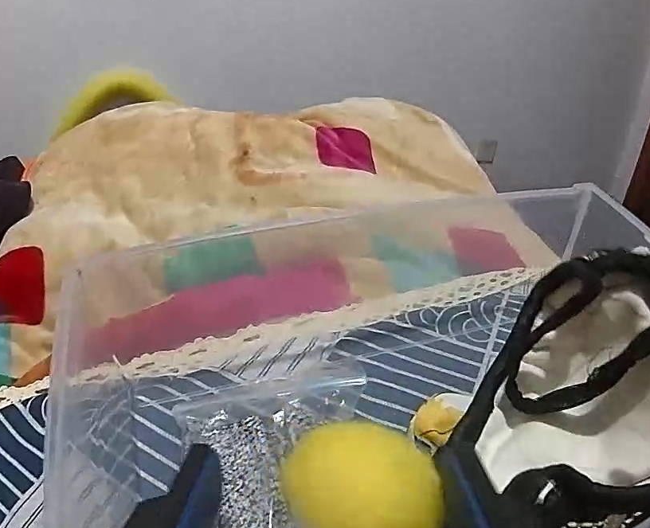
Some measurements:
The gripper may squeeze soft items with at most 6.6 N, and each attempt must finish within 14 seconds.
Operator: Estimate the distance between the camera and the beige blanket at pixel x=214, y=168. (Unit: centimetres) Leave out the unit.
Robot: 60.2
Operator: Let me know the depth of the surface at x=105, y=232. (Unit: centimetres) Leave out the unit.
Robot: 50.4
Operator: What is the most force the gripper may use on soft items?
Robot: 6.6 N
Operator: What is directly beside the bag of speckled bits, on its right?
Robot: A fuzzy yellow ball
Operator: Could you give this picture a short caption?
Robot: Gripper reaching into a clear bin
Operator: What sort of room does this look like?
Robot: A bedroom with a grey wall
